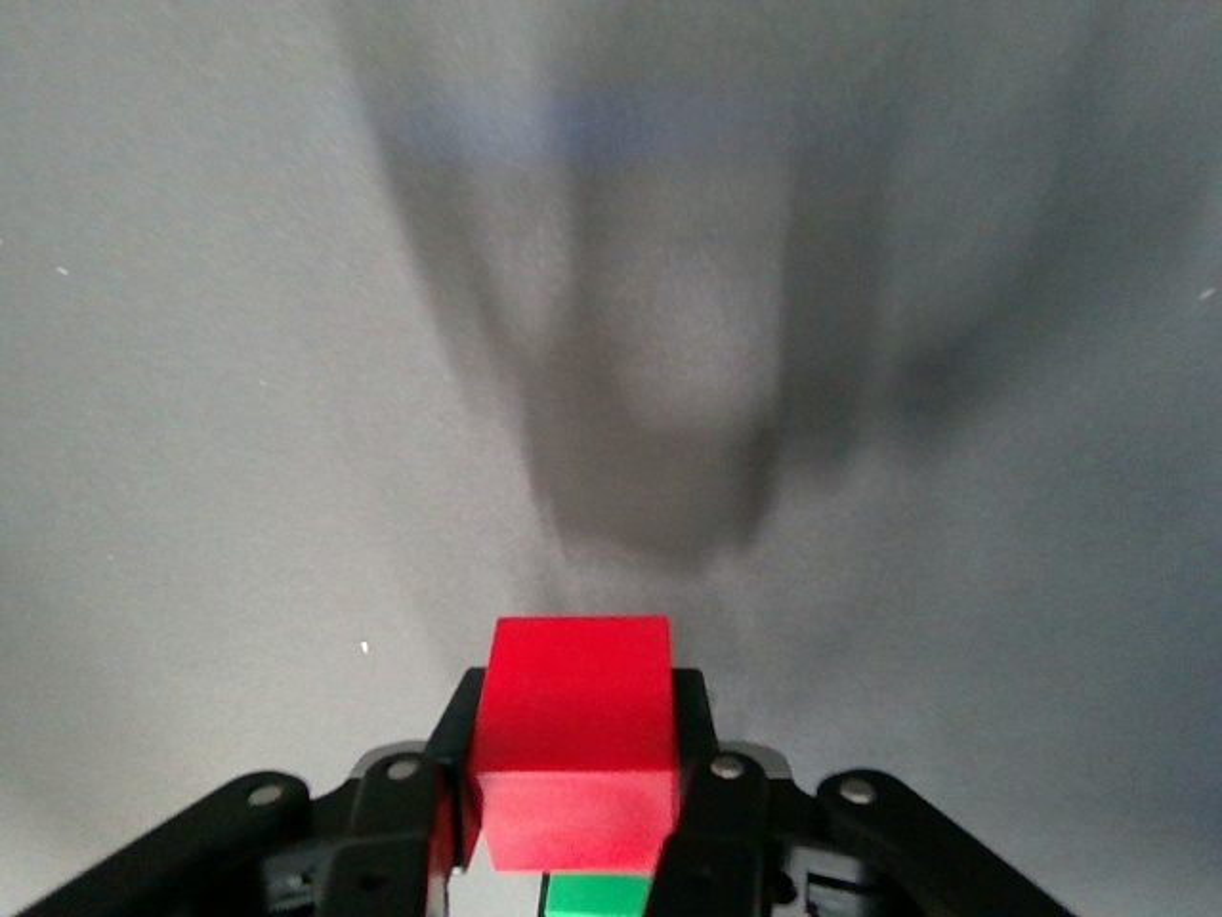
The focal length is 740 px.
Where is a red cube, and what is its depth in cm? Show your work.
Pixel: (575, 759)
Edge pixels: (572, 618), (572, 870)
Apparent span = 870 - 618 = 252 px
Actual span ≈ 4.5 cm
Depth = focal length · actual span / apparent span = 740 · 4.5 / 252 = 13.2 cm
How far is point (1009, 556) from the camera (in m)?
0.168
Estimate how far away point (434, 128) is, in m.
0.125
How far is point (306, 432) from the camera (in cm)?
16.8
